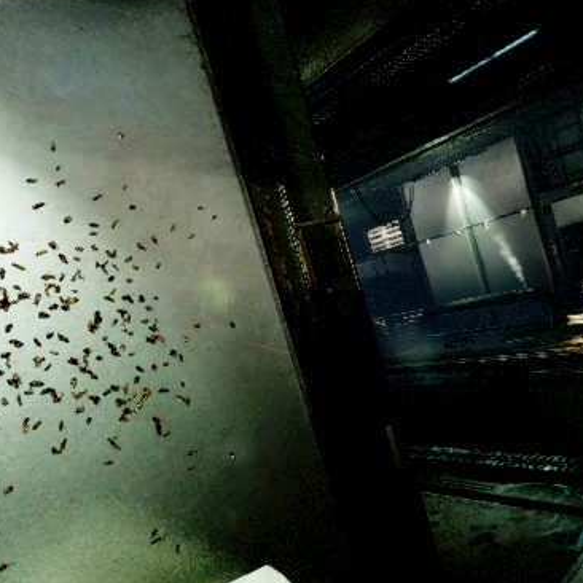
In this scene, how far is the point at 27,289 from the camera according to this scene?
60.7 inches

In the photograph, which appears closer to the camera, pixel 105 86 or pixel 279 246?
pixel 105 86

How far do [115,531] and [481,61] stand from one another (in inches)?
312

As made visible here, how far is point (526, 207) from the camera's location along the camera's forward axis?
11994mm

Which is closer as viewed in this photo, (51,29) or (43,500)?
(43,500)

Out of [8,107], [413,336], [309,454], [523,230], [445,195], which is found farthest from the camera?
[413,336]

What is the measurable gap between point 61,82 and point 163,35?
47 centimetres

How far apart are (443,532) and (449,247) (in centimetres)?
1037

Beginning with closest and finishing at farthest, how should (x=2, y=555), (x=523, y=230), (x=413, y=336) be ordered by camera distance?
(x=2, y=555), (x=523, y=230), (x=413, y=336)

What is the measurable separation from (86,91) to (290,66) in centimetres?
98

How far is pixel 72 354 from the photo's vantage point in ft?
5.19

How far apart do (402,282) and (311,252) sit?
13482mm

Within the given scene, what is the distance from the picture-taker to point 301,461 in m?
2.02

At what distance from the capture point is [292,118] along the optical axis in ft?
7.60

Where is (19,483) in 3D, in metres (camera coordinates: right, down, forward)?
(-0.77, 0.55, 1.43)

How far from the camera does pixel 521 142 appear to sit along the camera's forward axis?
463 inches

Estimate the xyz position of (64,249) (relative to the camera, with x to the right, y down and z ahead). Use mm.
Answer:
(-713, -130, 1626)

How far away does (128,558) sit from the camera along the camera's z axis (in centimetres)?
156

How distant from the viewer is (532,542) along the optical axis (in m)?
3.88

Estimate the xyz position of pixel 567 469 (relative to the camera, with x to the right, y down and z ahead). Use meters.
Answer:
(2.68, 1.72, 4.81)

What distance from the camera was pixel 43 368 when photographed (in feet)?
5.00

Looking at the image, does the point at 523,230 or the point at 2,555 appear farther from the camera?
the point at 523,230

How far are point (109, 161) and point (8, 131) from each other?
301 mm
